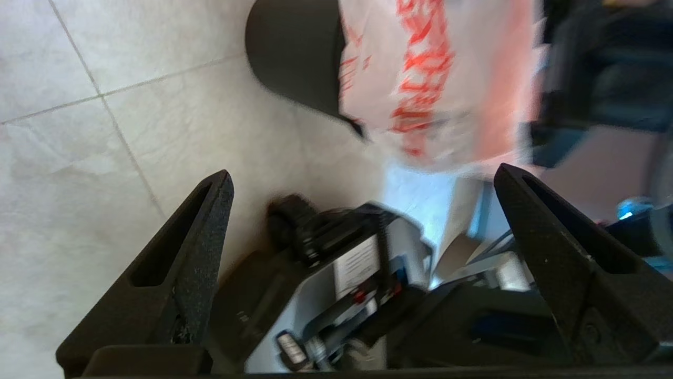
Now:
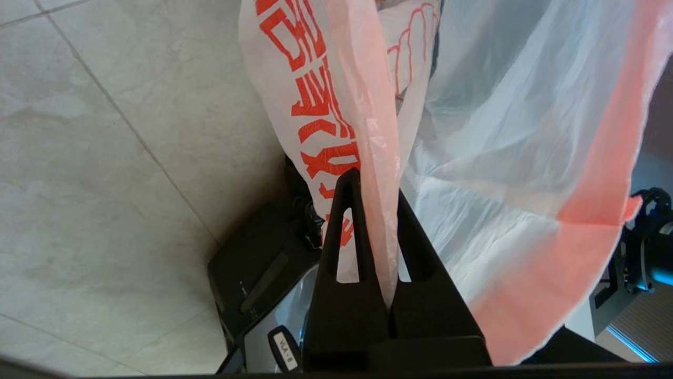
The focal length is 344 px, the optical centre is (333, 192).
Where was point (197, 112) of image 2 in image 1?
[199, 172]
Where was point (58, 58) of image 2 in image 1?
[102, 128]
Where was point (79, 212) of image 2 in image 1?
[89, 263]
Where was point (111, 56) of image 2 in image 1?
[140, 126]
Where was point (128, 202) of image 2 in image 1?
[133, 254]
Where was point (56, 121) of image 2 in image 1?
[89, 178]
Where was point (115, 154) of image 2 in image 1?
[130, 207]
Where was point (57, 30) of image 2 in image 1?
[105, 108]
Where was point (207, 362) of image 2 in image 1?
out of view
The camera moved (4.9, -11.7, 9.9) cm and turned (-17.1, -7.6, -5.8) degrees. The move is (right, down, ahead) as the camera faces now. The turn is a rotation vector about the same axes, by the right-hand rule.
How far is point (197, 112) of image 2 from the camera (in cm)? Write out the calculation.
Match in image 1: (199, 172)
Lens distortion: small
With the camera's turn undone = (199, 172) rotated by (17.1, 7.6, 5.8) degrees = (250, 55)
Shift in y = 55 - 112 = -57 px
Pixels from centre = 55 - 192 = -137 px
Depth = (focal length * move down - pixels from centre * move ahead) / shift = (344 * (-11.7) - (-137) * 9.9) / (-57) = (-4024.8 - (-1356.3)) / (-57) = -2668.5 / (-57) = 46.8 cm
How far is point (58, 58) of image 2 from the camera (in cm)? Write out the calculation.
Match in image 1: (102, 128)
Lens distortion: small
With the camera's turn undone = (102, 128) rotated by (17.1, 7.6, 5.8) degrees = (155, -1)
Shift in x = 155 - 58 = 97 px
Pixels from centre = 155 - 333 = -178 px
Depth = (focal length * move right - pixels from centre * move ahead) / shift = (344 * 4.9 - (-178) * 9.9) / 97 = (1685.6 - (-1762.2)) / 97 = 3447.8 / 97 = 35.5 cm
